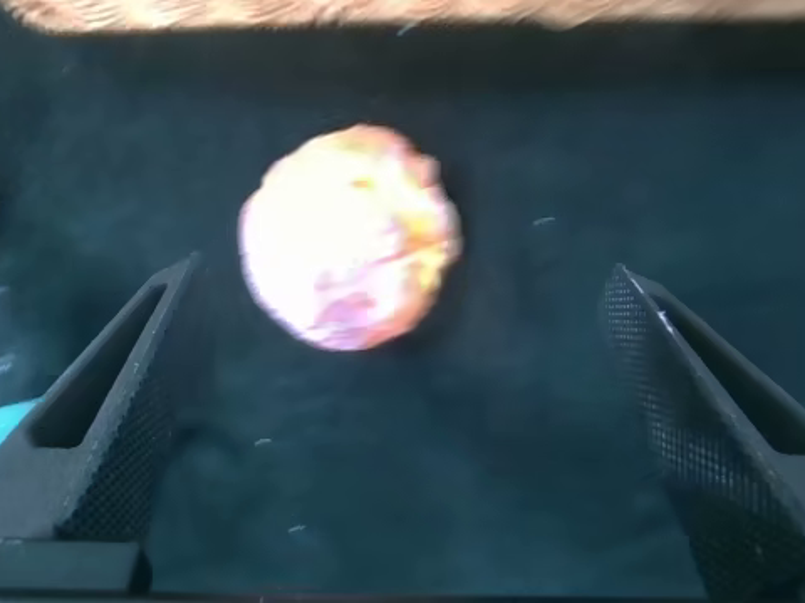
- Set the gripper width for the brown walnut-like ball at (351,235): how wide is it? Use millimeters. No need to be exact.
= 75
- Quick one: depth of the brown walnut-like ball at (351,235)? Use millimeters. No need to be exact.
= 168
